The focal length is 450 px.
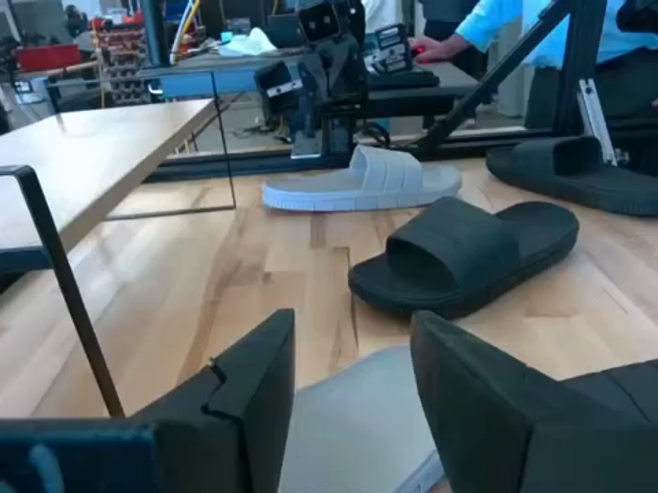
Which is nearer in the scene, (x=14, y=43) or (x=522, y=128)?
(x=522, y=128)

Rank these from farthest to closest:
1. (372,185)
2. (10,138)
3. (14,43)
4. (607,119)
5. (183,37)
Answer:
1. (14,43)
2. (183,37)
3. (607,119)
4. (372,185)
5. (10,138)

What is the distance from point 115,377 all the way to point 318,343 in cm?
15.7

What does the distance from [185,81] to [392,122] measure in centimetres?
51.0

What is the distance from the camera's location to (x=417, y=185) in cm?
57.8

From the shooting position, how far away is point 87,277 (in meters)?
0.469

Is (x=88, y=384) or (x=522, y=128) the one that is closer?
(x=88, y=384)

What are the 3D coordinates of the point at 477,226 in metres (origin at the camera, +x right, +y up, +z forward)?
(0.126, 0.017, 0.380)

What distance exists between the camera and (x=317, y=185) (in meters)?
0.595

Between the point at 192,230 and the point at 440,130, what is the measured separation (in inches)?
16.64

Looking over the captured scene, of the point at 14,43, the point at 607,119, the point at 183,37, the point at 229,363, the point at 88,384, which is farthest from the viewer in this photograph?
the point at 14,43

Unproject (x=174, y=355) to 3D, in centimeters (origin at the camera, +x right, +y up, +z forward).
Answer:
(-12.4, -8.8, 35.1)

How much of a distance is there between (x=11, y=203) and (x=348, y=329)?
0.249 meters

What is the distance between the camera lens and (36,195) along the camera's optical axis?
18.2 centimetres

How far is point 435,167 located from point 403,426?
46.7cm

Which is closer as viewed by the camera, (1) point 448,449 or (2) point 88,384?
(1) point 448,449

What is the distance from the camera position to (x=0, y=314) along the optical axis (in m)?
0.415

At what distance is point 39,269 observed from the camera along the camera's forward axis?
190 mm

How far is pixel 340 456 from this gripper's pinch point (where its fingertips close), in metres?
0.142

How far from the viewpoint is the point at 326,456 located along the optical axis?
22.3cm

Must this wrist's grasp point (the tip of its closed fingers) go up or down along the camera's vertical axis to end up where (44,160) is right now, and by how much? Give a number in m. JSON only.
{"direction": "up", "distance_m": 0.086}

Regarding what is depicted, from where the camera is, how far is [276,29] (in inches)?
48.11

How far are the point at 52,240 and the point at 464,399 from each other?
18.6 centimetres

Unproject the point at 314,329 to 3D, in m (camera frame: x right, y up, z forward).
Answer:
(-0.012, -0.069, 0.370)

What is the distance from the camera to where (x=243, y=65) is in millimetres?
991

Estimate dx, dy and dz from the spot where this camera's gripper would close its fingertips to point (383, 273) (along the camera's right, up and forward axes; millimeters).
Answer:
(40, -3, 277)

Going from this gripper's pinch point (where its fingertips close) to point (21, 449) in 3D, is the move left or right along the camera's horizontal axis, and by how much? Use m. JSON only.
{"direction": "left", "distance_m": 0.031}
